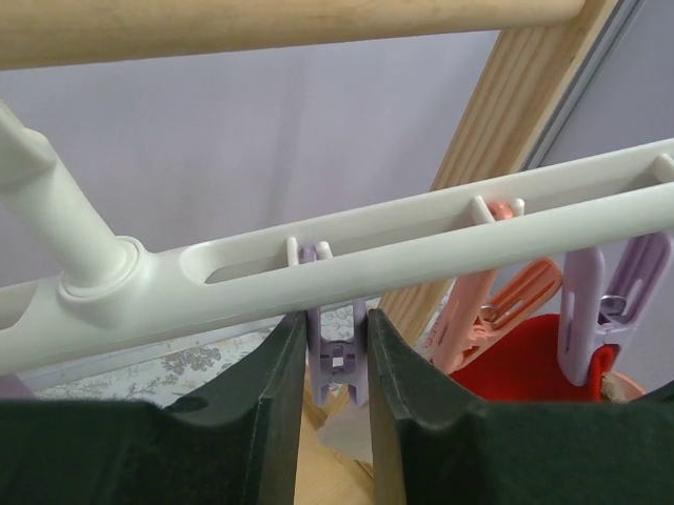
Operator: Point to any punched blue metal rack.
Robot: Punched blue metal rack not found
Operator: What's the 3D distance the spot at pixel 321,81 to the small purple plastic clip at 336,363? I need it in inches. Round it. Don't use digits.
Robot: Seventeen inches
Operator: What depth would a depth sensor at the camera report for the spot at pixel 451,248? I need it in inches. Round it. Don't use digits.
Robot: Five inches
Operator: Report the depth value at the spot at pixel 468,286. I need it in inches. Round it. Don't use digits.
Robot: Six inches
